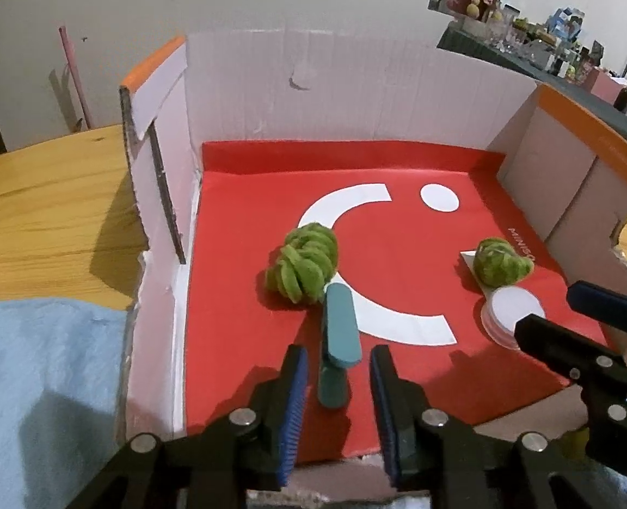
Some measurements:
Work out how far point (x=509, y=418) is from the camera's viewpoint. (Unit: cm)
12.5
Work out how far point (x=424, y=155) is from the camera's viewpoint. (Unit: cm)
25.7
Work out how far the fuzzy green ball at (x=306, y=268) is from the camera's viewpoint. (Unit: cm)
15.4
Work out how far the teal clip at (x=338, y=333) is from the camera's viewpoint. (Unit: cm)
12.7
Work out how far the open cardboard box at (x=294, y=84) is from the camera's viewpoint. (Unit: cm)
20.4
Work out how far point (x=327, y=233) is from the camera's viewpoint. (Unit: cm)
17.3
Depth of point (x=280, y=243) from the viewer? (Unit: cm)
20.0
